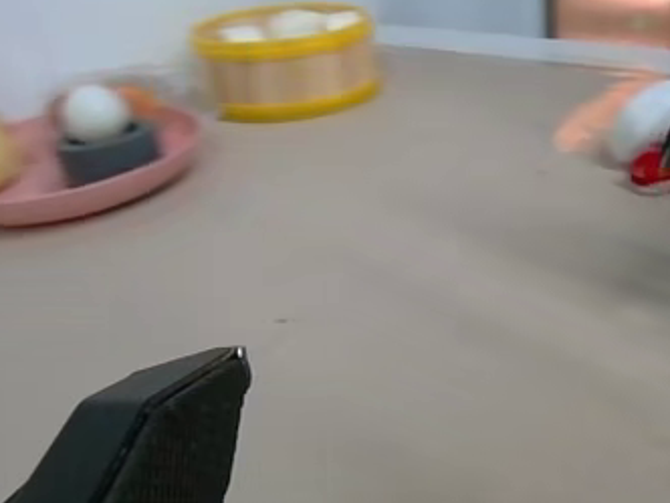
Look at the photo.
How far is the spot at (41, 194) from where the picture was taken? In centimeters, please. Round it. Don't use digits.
fifty-two centimetres
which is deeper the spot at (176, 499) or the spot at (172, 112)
the spot at (172, 112)
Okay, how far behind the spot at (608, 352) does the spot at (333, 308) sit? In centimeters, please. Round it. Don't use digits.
seven centimetres
